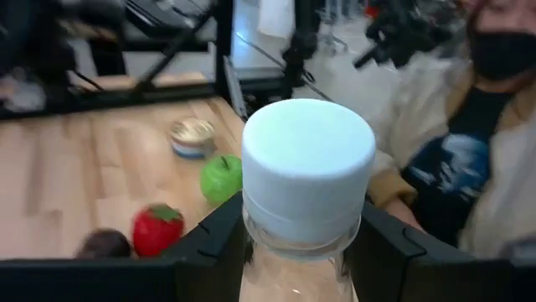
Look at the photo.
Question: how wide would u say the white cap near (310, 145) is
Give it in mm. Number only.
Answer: 32

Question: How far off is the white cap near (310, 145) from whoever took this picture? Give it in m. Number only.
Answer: 0.068

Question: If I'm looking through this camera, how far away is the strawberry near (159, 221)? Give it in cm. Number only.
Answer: 32.3

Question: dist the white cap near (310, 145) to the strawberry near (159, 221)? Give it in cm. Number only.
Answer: 30.4

